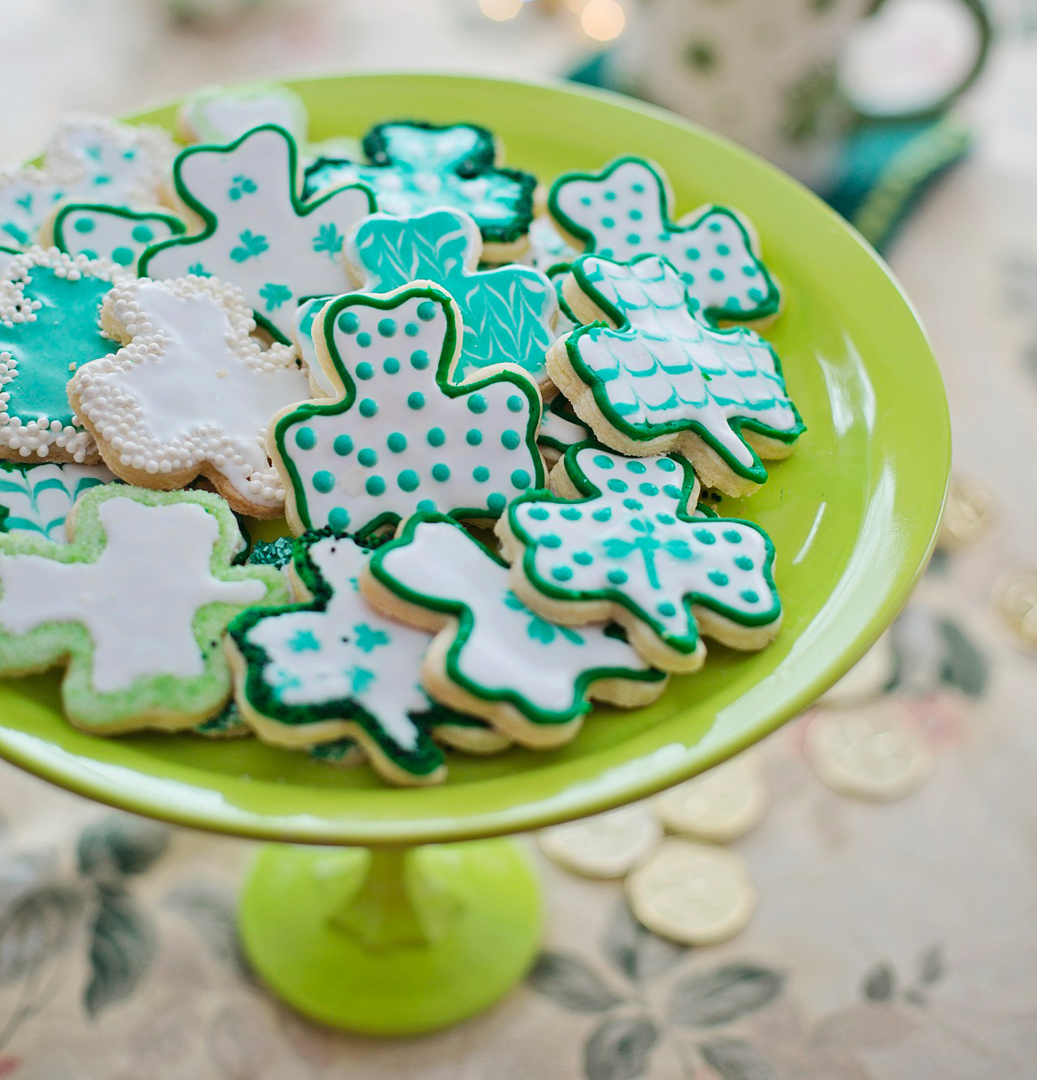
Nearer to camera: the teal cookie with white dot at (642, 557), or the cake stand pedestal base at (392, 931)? teal cookie with white dot
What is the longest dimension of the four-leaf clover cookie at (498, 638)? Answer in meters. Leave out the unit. 0.068
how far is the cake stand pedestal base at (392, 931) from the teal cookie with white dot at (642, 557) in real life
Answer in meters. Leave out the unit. 0.213
